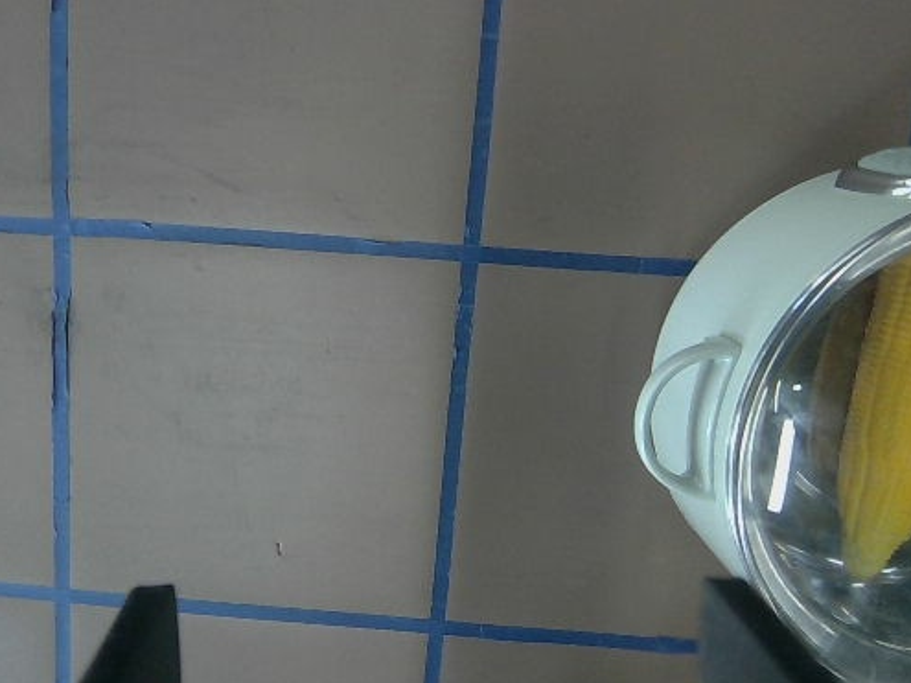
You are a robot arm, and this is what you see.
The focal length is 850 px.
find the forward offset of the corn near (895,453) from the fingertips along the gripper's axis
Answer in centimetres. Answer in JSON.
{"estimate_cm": 25.8}

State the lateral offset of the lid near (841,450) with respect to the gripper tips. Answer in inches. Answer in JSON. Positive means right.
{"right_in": 9.2}

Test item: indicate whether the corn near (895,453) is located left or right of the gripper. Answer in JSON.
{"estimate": "right"}

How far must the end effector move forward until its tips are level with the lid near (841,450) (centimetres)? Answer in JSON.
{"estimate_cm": 27.6}

